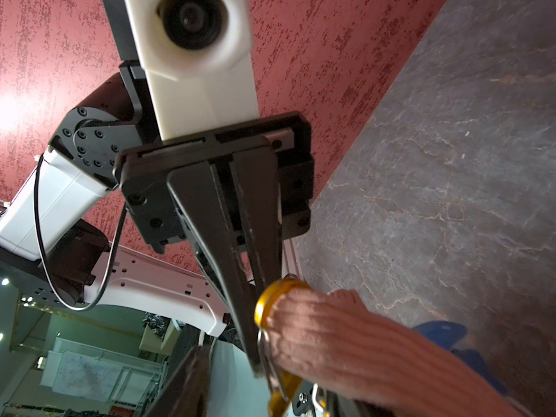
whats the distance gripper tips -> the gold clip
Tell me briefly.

Estimated at 1 cm.

